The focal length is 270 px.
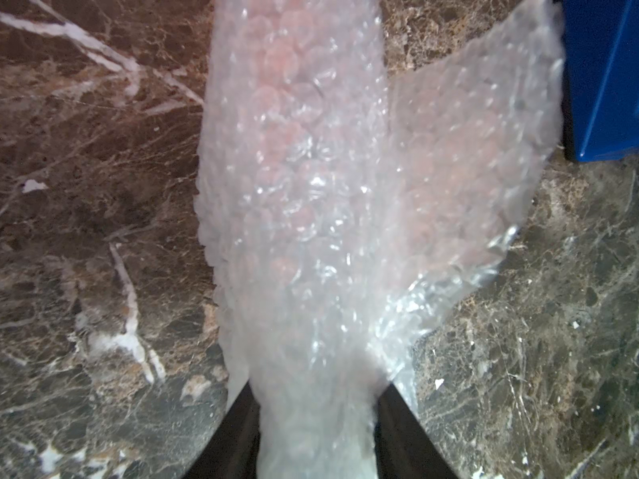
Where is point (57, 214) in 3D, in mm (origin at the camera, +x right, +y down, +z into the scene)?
(-124, -11, 125)

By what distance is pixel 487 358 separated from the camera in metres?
0.21

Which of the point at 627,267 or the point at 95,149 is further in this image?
the point at 627,267

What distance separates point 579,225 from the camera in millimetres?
235

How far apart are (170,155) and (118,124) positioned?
2.7cm

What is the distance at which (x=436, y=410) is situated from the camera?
193 mm

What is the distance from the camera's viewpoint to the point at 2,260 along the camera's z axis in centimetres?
12.0

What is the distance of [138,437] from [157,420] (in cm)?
1.1

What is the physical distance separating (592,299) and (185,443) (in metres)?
0.33

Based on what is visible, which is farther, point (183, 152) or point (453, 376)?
point (453, 376)

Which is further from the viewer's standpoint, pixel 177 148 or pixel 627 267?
pixel 627 267

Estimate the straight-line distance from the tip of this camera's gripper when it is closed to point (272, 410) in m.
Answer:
0.02

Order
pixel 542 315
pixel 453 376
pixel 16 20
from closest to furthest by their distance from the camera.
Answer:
1. pixel 16 20
2. pixel 453 376
3. pixel 542 315

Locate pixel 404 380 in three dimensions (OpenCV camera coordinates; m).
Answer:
(0.058, 0.089, 0.184)

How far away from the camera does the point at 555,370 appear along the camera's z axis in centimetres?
22.9

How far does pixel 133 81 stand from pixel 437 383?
0.25 m

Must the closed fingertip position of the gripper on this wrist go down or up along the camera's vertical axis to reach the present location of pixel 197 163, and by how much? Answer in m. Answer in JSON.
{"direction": "up", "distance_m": 0.086}

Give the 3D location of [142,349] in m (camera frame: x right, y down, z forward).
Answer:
(-0.090, 0.052, 0.137)

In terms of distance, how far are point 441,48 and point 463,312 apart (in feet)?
0.59

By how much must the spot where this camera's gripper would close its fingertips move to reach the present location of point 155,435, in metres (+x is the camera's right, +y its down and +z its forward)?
(-0.084, 0.047, 0.043)

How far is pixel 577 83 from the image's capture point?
0.21 metres

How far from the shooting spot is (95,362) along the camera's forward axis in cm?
13.1

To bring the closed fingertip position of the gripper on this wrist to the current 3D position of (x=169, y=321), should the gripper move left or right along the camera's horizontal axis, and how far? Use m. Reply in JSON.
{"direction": "left", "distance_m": 0.078}

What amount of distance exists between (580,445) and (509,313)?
0.14 m

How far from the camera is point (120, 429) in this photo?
0.14 metres

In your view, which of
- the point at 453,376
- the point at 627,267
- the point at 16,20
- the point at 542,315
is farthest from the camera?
the point at 627,267

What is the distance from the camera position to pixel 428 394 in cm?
19.0
